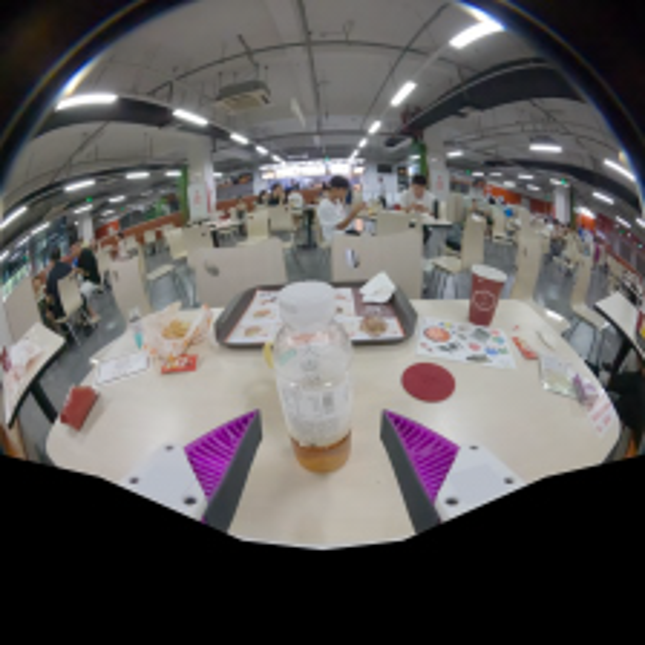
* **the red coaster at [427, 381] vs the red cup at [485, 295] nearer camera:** The red coaster.
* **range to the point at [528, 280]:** 118.8 cm.
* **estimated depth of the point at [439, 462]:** 8.8 cm.
